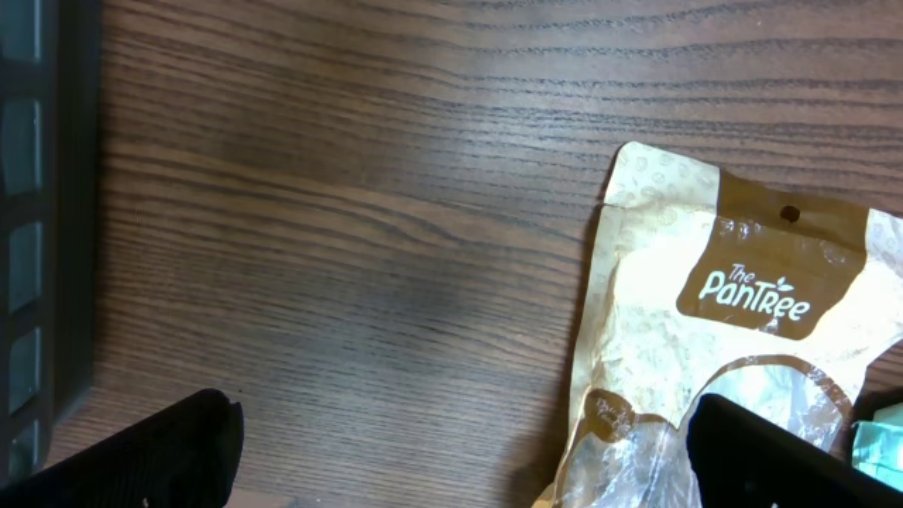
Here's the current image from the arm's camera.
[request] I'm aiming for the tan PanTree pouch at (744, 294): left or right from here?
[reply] Pretty sure it's right.
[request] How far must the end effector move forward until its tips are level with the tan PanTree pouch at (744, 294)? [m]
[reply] 0.097 m more.
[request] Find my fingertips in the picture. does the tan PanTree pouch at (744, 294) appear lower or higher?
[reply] In the picture, the tan PanTree pouch at (744, 294) appears higher than the fingertips.
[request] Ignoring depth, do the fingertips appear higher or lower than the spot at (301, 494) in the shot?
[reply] In the shot, the fingertips appear higher than the spot at (301, 494).
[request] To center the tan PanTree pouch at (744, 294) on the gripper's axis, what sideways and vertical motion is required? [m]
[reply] You'd move 0.125 m right and 0.028 m down.
